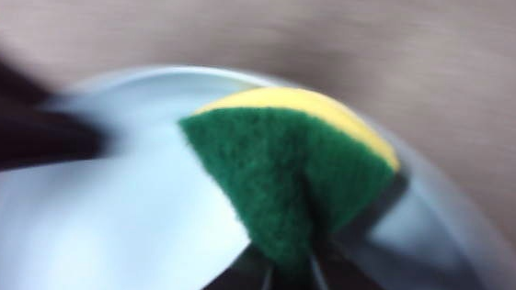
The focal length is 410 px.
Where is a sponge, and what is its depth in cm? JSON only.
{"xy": [298, 163], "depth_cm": 11.1}
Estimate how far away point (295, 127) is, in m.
0.111
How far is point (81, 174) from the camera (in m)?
0.228
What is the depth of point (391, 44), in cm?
32.3
